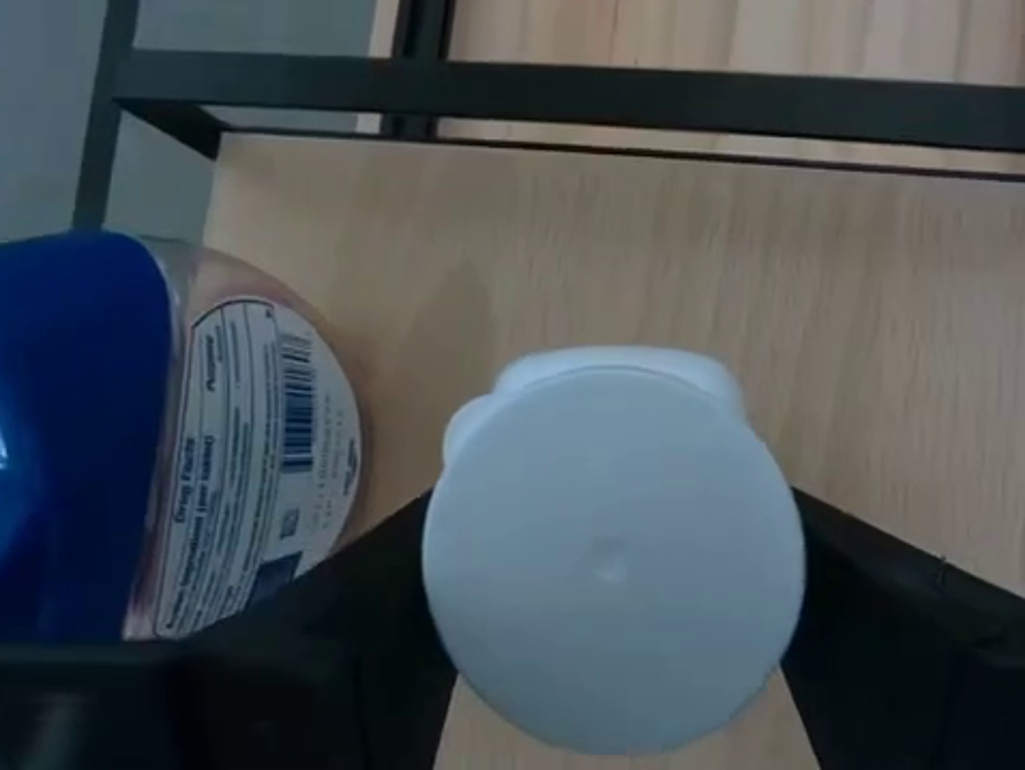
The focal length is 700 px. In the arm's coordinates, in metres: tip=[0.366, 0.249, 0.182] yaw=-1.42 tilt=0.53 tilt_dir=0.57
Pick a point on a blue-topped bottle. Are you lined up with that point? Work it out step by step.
Blue-topped bottle: at (20, 472)
Going straight down, the gripper lands at: (626, 513)
Offset right in the picture ~ -0.057 m
Offset up in the picture ~ 0.006 m
Picture right, in the arm's axes = (cos(yaw), sin(yaw)) = (cos(-1.42), sin(-1.42)) = (0.150, -0.989)
Picture up, in the arm's axes = (-sin(yaw), cos(yaw)) = (0.989, 0.150)
Move = offset right * picture right + offset up * picture up = -0.057 * (0.150, -0.989) + 0.006 * (0.989, 0.150) = (-0.003, 0.057) m
Goal = tip + move = (0.366, 0.249) + (-0.003, 0.057) = (0.363, 0.306) m
Distance to move = sqrt((-0.003)**2 + 0.057**2) = 0.057 m
Lined up (within 0.02 m)? 0.057 >= 0.02, so no
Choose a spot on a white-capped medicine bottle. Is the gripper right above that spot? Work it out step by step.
White-capped medicine bottle: at (610, 515)
Going straight down, the gripper lands at: (626, 513)
Offset right in the picture ~ 0.004 m
Offset up in the picture ~ 0.001 m
Picture right, in the arm's axes = (cos(yaw), sin(yaw)) = (cos(-1.42), sin(-1.42)) = (0.150, -0.989)
Picture up, in the arm's axes = (-sin(yaw), cos(yaw)) = (0.989, 0.150)
Move = offset right * picture right + offset up * picture up = 0.004 * (0.150, -0.989) + 0.001 * (0.989, 0.150) = (0.002, -0.004) m
Goal = tip + move = (0.366, 0.249) + (0.002, -0.004) = (0.368, 0.245) m
Distance to move = sqrt(0.002**2 + (-0.004)**2) = 0.004 m
Lined up (within 0.02 m)? 0.004 < 0.02, so yes
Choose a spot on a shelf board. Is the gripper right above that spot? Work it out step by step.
Shelf board: at (732, 256)
Going straight down, the gripper lands at: (626, 513)
Offset right in the picture ~ 0.018 m
Offset up in the picture ~ 0.052 m
Picture right, in the arm's axes = (cos(yaw), sin(yaw)) = (cos(-1.42), sin(-1.42)) = (0.150, -0.989)
Picture up, in the arm's axes = (-sin(yaw), cos(yaw)) = (0.989, 0.150)
Move = offset right * picture right + offset up * picture up = 0.018 * (0.150, -0.989) + 0.052 * (0.989, 0.150) = (0.054, -0.010) m
Goal = tip + move = (0.366, 0.249) + (0.054, -0.010) = (0.420, 0.239) m
Distance to move = sqrt(0.054**2 + (-0.010)**2) = 0.055 m
Lined up (within 0.02 m)? 0.055 >= 0.02, so no
